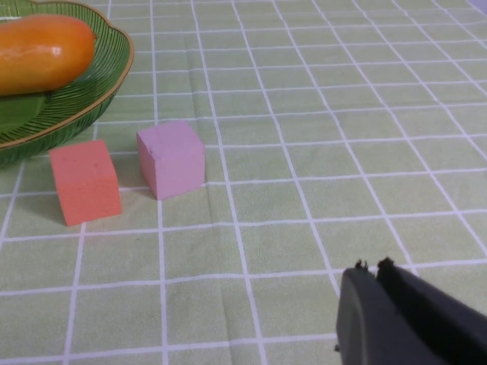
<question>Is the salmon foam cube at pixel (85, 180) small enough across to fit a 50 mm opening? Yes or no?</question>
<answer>Yes</answer>
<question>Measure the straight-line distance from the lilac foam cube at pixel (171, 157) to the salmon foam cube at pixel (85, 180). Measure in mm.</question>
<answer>55</answer>
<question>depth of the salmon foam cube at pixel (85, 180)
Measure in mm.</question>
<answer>270</answer>
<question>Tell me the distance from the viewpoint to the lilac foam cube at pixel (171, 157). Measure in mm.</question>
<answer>287</answer>
